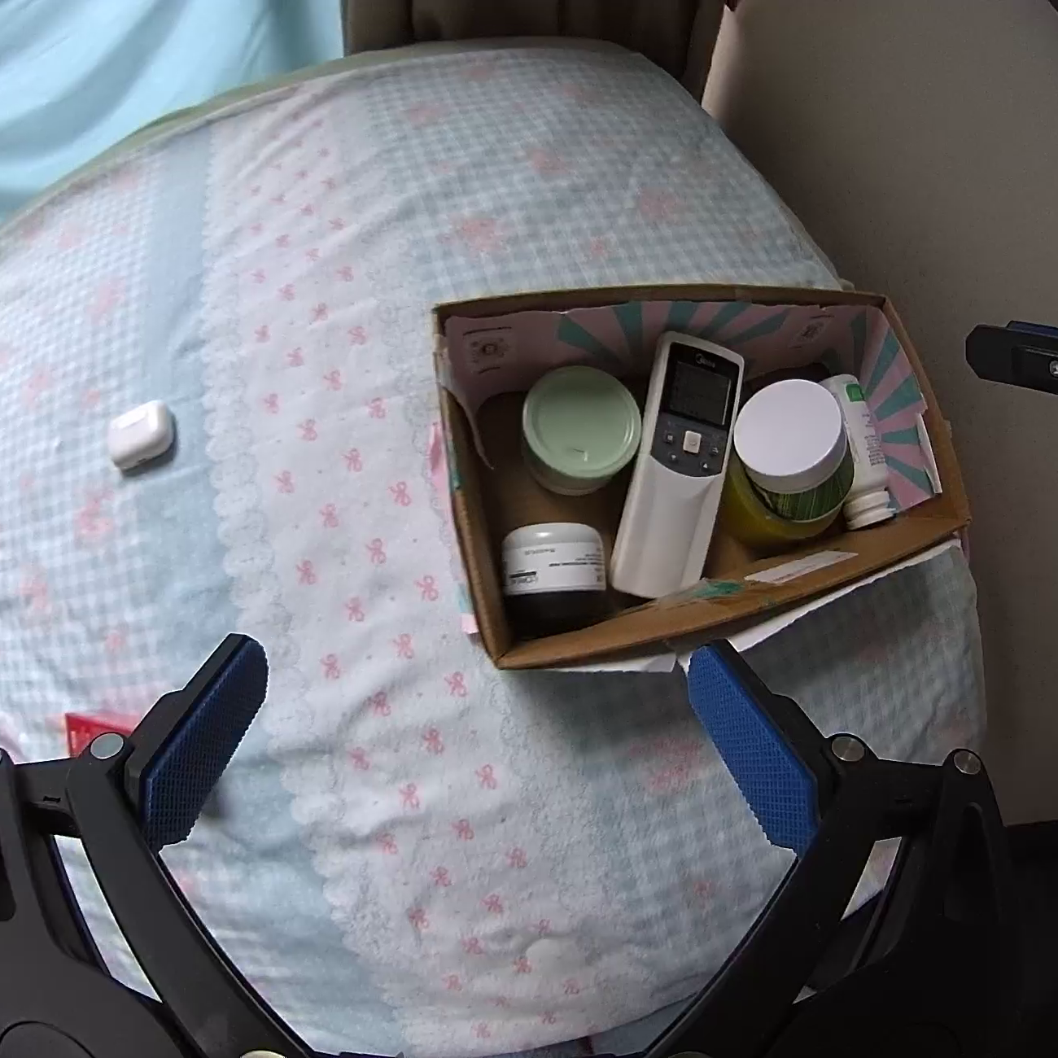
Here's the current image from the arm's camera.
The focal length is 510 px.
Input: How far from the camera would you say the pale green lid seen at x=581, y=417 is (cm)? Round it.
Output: Somewhere near 28cm.
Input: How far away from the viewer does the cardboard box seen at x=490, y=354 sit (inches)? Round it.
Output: It's about 11in away.
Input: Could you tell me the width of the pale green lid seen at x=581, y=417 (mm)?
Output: I'd put it at 70mm.
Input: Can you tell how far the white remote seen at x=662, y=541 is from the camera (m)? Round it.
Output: 0.27m.
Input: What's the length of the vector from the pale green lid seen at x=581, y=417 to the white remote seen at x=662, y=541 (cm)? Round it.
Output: Estimated: 9cm.
